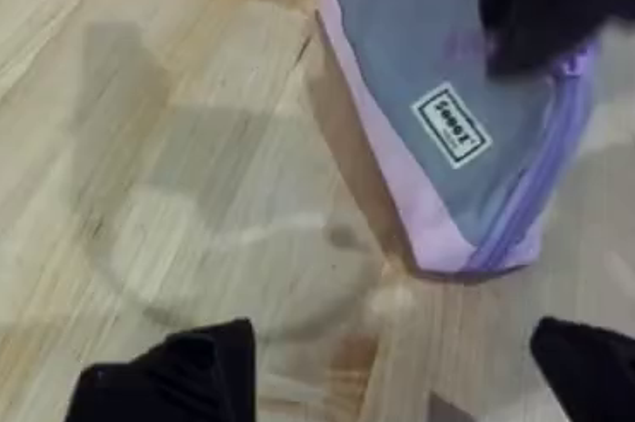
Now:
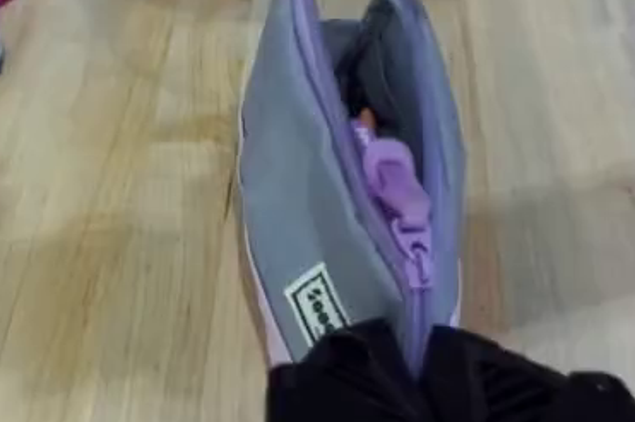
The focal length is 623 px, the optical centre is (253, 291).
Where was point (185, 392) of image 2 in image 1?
[230, 172]
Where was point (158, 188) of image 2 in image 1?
[246, 31]
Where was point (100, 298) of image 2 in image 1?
[180, 92]
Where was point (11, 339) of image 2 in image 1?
[103, 100]
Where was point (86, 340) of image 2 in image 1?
[161, 117]
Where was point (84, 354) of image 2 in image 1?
[157, 126]
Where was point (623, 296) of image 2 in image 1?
[604, 207]
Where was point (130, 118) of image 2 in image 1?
out of view
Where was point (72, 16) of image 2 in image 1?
out of view
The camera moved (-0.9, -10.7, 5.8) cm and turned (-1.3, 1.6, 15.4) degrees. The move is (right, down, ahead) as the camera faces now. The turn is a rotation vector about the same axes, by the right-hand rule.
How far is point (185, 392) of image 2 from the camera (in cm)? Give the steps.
Match in image 1: (230, 172)
Lens distortion: small
Without the rotation = (230, 172) rotated by (1.3, -1.6, -15.4) degrees = (180, 170)
Shift in y = 170 - 392 = -222 px
Pixels from centre = 170 - 291 = -121 px
Depth = (focal length * move down - pixels from centre * move ahead) / shift = (623 * (-10.7) - (-121) * 5.8) / (-222) = (-6666.1 - (-701.8)) / (-222) = -5964.3 / (-222) = 26.9 cm
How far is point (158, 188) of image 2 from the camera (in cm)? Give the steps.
Match in image 1: (246, 31)
Lens distortion: small
Without the rotation = (246, 31) rotated by (1.3, -1.6, -15.4) degrees = (157, 28)
Shift in y = 28 - 188 = -160 px
Pixels from centre = 28 - 291 = -263 px
Depth = (focal length * move down - pixels from centre * move ahead) / shift = (623 * (-10.7) - (-263) * 5.8) / (-160) = (-6666.1 - (-1525.4)) / (-160) = -5140.7 / (-160) = 32.1 cm
